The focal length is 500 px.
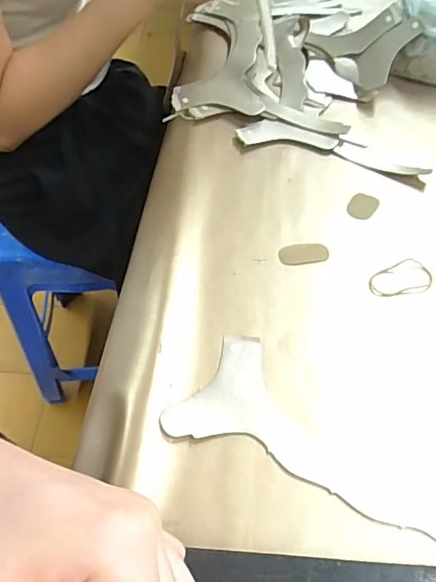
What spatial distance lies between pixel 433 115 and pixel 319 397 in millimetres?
344

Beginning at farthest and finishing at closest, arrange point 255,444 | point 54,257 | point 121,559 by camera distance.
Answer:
point 54,257
point 255,444
point 121,559

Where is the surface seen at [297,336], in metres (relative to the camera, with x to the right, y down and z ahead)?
(0.060, 0.035, 0.377)

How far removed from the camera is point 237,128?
52.2cm

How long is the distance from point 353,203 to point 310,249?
0.069 metres

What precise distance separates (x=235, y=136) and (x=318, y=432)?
1.026ft

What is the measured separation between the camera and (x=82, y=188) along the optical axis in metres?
0.669

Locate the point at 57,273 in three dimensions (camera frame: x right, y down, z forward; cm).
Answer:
(-25.5, -2.6, 79.2)

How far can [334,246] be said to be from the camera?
1.403 ft

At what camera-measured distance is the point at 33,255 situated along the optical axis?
0.779 m

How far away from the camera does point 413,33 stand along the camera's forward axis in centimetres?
52.8

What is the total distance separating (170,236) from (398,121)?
0.269 meters

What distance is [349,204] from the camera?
45.6cm

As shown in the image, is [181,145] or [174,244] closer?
[174,244]

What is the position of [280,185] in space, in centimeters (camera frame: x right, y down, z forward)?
(5.8, -9.7, 47.3)

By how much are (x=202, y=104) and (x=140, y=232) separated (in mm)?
162

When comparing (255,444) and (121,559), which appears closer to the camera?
(121,559)

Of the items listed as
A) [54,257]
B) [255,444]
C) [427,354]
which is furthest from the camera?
[54,257]

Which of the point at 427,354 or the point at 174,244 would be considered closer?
the point at 427,354

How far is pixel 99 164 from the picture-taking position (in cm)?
67.5

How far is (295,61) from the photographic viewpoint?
57.3 cm

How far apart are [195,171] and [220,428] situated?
26.3 cm

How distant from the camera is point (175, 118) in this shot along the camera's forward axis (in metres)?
0.542
